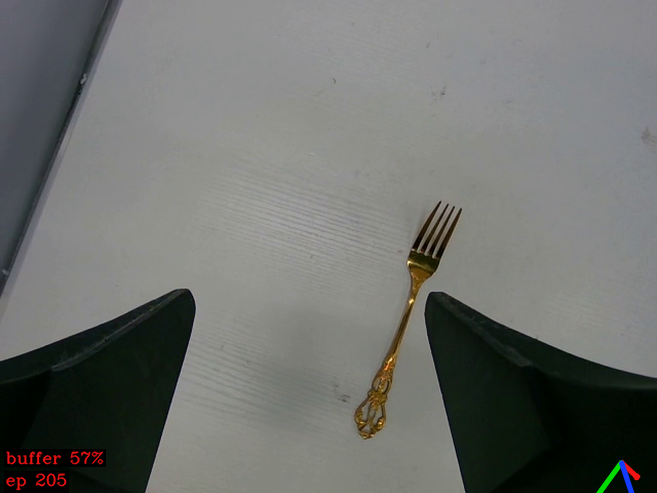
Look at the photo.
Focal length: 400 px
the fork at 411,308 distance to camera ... 33.6 cm
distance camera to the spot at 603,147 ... 35.5 cm
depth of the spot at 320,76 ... 34.7 cm
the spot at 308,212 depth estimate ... 33.9 cm
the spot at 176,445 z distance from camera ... 32.2 cm
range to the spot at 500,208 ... 34.7 cm
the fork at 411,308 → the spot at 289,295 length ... 10.3 cm
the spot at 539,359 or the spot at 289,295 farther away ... the spot at 289,295
